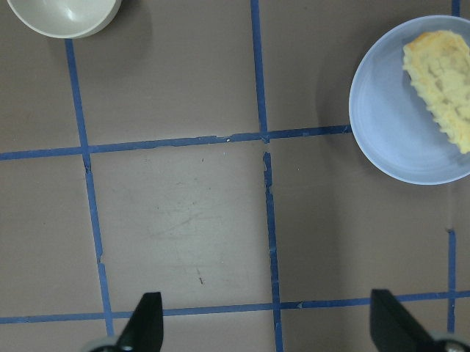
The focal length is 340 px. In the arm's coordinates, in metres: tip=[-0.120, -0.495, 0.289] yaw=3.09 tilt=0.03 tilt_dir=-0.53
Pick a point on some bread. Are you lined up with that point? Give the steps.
Bread: pixel (444, 81)
Going straight down, the gripper lands at: (253, 198)
Offset right in the image ≈ 0.217 m
Offset up in the image ≈ 0.139 m
Image right, in the arm's axes = (cos(yaw), sin(yaw)) = (cos(3.09), sin(3.09)) = (-0.999, 0.052)
Image up, in the arm's axes = (-sin(yaw), cos(yaw)) = (-0.052, -0.999)
Move = offset right * image right + offset up * image up = 0.217 * (-0.999, 0.052) + 0.139 * (-0.052, -0.999) = (-0.224, -0.128) m
New position = tip + move = (-0.120, -0.495) + (-0.224, -0.128) = (-0.344, -0.623) m
Length of the move = sqrt((-0.224)^2 + (-0.128)^2) = 0.258 m
Lined up (within 0.02 m)? 0.258 >= 0.02, so no
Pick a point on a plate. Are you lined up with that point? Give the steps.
Plate: pixel (389, 118)
Going straight down, the gripper lands at: (253, 198)
Offset right in the image ≈ 0.174 m
Offset up in the image ≈ 0.102 m
Image right, in the arm's axes = (cos(yaw), sin(yaw)) = (cos(3.09), sin(3.09)) = (-0.999, 0.052)
Image up, in the arm's axes = (-sin(yaw), cos(yaw)) = (-0.052, -0.999)
Move = offset right * image right + offset up * image up = 0.174 * (-0.999, 0.052) + 0.102 * (-0.052, -0.999) = (-0.179, -0.093) m
New position = tip + move = (-0.120, -0.495) + (-0.179, -0.093) = (-0.299, -0.588) m
Length of the move = sqrt((-0.179)^2 + (-0.093)^2) = 0.202 m
Lined up (within 0.02 m)? 0.202 >= 0.02, so no
